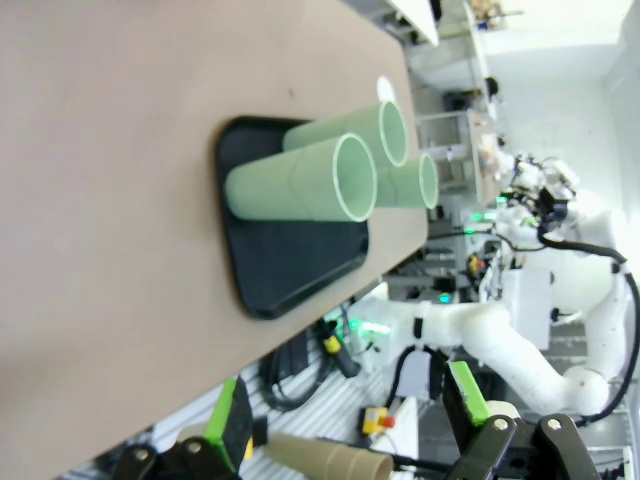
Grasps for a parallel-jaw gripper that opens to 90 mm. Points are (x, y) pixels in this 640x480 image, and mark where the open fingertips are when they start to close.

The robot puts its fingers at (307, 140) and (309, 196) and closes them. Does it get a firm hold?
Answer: No

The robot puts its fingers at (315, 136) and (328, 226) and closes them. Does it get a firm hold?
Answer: Yes

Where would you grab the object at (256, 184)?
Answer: [[307, 139], [326, 229]]

